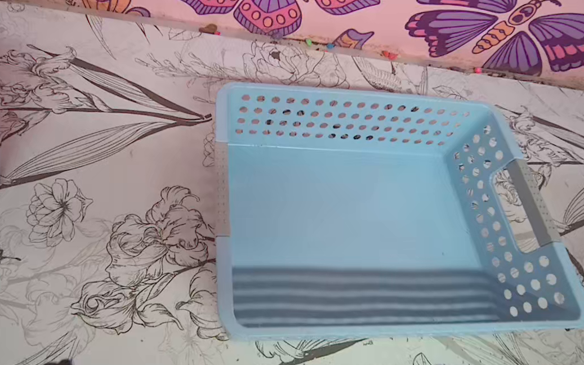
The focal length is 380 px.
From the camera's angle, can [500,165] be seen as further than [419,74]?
No

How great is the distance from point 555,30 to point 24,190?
0.675 meters

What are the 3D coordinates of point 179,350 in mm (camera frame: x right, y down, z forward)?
(-94, 129, 307)

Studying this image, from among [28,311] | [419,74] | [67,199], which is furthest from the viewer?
[419,74]

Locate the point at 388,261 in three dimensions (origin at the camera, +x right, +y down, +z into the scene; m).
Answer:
(0.092, 0.073, 0.391)

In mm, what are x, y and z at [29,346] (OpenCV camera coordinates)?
(-206, 120, 280)

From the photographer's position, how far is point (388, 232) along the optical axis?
406mm

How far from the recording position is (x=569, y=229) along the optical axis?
0.472 metres

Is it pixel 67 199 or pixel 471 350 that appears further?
pixel 471 350

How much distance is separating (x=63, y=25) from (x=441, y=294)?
1.677 ft

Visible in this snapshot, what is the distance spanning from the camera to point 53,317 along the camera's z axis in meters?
0.293

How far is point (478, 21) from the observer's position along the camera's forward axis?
1.740 feet

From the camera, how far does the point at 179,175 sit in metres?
0.381

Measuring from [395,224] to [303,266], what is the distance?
11.3 centimetres

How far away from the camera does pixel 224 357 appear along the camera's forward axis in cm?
31.3

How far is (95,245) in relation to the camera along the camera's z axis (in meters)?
0.327

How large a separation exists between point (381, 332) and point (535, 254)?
0.171m

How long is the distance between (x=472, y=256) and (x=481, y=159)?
0.095 meters

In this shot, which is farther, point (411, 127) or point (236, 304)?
point (411, 127)

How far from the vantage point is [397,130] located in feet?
1.398

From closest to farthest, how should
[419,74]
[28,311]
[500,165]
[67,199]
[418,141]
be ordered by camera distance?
[28,311], [67,199], [500,165], [418,141], [419,74]

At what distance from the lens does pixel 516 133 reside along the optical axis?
1.731ft

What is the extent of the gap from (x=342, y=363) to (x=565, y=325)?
17.1 centimetres
